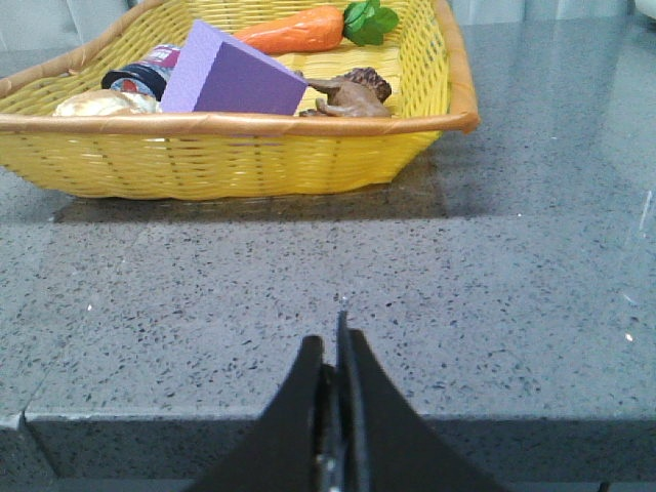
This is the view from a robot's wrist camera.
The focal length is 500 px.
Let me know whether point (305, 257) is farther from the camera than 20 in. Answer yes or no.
No
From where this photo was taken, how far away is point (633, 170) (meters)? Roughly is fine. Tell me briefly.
Point (633, 170) appears at a camera distance of 0.31 m.
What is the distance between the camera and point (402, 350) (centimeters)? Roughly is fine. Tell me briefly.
From the viewpoint of this photo, point (402, 350) is 20 cm away.
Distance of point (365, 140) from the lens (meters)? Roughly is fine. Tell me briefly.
The depth of point (365, 140) is 0.25 m.
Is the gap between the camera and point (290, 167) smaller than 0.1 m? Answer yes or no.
No
